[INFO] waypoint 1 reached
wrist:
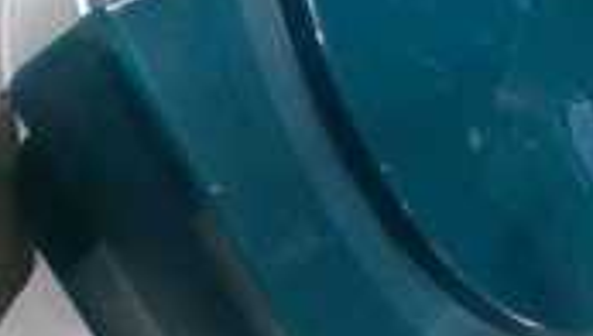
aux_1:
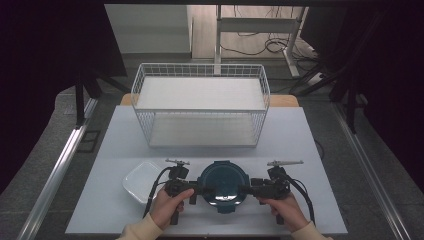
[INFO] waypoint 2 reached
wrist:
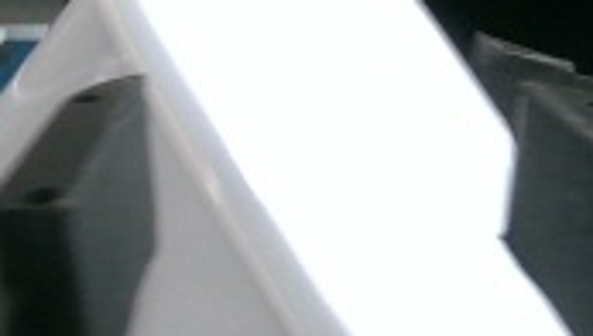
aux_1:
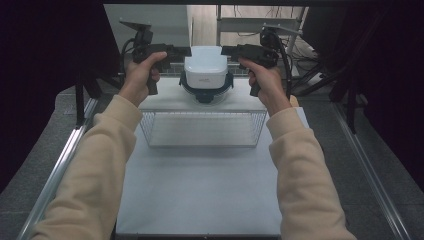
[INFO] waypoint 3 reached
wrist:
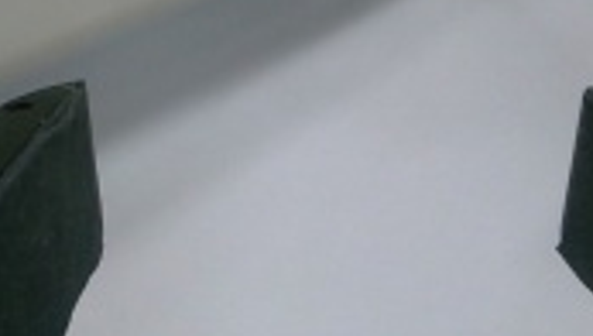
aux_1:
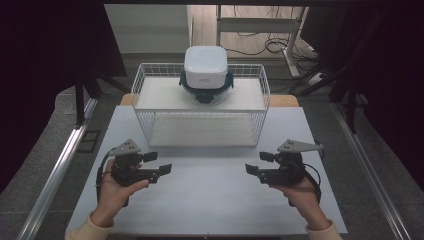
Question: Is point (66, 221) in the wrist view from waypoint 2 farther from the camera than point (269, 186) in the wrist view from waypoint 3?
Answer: nope

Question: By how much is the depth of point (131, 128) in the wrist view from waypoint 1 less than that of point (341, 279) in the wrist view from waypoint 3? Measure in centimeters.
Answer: 21.1 cm

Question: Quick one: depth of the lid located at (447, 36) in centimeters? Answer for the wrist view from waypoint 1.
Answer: 9.4 cm

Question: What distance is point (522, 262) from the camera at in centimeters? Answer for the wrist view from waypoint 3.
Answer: 30.3 cm

